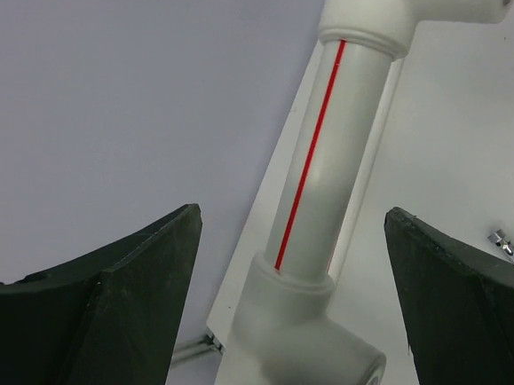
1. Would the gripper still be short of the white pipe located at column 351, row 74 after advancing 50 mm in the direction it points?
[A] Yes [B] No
B
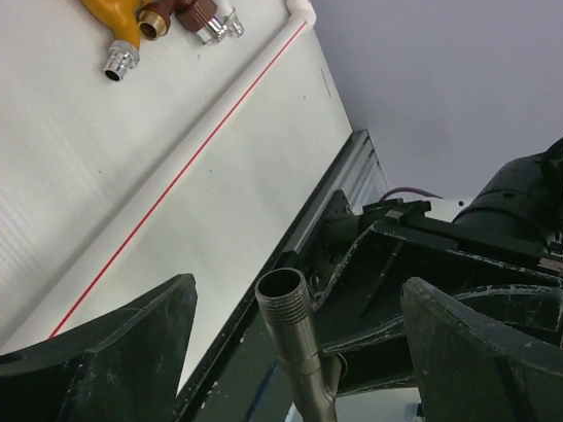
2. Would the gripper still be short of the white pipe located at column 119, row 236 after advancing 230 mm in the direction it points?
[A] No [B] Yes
A
